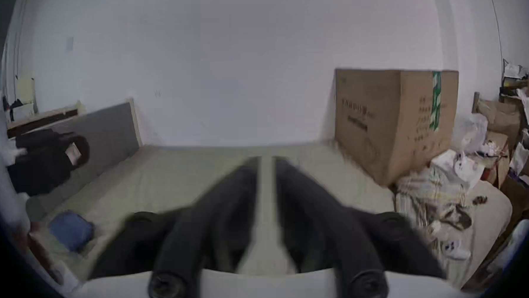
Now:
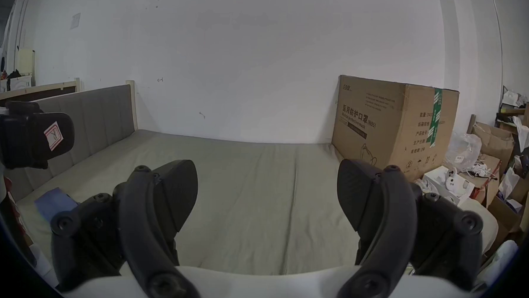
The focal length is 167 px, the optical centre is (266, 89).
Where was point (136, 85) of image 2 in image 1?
[135, 101]
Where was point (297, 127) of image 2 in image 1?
[298, 127]
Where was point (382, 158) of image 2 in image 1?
[385, 150]
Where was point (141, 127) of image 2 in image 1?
[145, 143]
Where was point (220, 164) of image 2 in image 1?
[223, 171]
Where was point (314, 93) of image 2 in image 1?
[311, 91]
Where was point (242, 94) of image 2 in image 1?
[239, 99]
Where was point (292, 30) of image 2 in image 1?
[281, 29]
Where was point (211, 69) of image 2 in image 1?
[205, 78]
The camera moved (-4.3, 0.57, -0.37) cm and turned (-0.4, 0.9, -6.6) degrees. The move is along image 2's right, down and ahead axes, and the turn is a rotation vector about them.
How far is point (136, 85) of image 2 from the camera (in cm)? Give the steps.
Same point in image 1: (135, 101)
Lens distortion: too large to triangulate
Estimated depth: about 103.1 cm
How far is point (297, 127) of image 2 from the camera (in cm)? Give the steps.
Same point in image 1: (298, 127)
Lens distortion: small
Corrected for the turn = (298, 127) rotated by (0.4, -0.9, 6.6) degrees = (291, 129)
Parallax in x = 291 - 297 = -6 px, too small to triangulate
Estimated depth: about 111.1 cm
